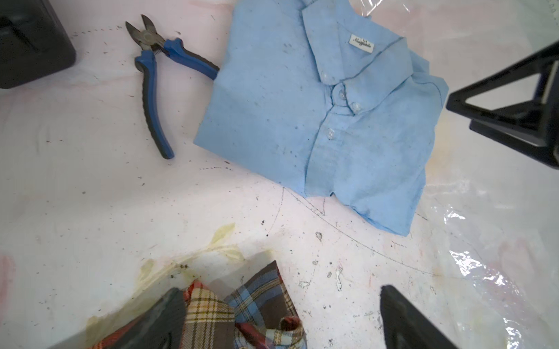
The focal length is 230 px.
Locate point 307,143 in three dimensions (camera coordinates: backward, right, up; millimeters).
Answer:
(-253, 32, 32)

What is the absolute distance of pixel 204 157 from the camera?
25.3cm

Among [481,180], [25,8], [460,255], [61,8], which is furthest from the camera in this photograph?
[481,180]

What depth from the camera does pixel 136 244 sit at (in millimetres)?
223

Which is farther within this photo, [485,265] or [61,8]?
[485,265]

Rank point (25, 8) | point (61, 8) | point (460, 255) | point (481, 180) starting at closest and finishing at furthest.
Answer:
point (25, 8)
point (61, 8)
point (460, 255)
point (481, 180)

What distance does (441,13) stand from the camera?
38.7cm

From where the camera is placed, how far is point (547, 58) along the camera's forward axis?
0.506 feet

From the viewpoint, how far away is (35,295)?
0.20 m

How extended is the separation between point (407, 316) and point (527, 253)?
0.39 metres

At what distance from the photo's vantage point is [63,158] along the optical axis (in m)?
0.23

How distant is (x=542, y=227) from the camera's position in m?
0.33

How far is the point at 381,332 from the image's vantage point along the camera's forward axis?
0.25 metres

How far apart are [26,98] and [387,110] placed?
15.10 inches

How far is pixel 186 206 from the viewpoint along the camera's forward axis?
239 millimetres

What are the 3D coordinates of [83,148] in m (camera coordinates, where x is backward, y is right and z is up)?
(-0.230, -0.194, 0.024)

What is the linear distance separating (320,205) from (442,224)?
0.558 feet

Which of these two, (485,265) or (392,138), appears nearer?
(392,138)

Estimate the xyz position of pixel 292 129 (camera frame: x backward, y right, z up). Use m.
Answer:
(-0.248, 0.014, 0.046)

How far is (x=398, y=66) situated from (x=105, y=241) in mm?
366

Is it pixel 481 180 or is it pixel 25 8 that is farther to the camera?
pixel 481 180

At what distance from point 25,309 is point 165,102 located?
20.9 centimetres

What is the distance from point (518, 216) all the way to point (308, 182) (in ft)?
1.08
